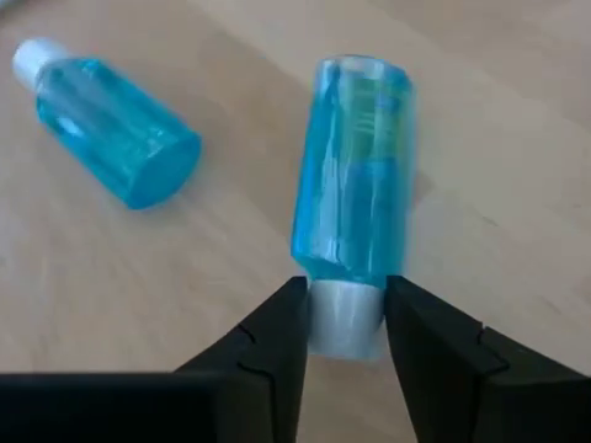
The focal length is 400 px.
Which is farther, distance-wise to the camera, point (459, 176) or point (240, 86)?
point (240, 86)

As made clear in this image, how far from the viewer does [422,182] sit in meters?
0.124

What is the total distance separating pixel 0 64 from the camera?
6.87 inches

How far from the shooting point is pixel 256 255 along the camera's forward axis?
0.127 metres

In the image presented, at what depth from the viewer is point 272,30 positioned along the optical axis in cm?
15.3

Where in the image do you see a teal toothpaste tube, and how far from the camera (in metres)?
(353, 174), 0.108 metres

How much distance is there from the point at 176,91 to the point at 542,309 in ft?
0.468

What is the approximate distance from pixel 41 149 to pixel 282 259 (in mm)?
108

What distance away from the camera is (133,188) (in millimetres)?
132

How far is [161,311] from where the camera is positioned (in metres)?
0.127

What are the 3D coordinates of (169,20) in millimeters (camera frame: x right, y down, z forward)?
(-52, -83, 165)

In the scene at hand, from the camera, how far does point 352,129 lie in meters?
0.111

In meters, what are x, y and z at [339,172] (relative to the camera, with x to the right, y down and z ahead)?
(0.012, -0.013, 0.109)

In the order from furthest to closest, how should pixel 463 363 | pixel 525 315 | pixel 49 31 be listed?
pixel 49 31, pixel 525 315, pixel 463 363

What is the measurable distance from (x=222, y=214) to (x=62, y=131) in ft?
0.218

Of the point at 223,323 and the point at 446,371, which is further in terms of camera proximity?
the point at 223,323

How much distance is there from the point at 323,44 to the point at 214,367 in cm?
12.6

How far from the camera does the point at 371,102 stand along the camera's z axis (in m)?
0.113
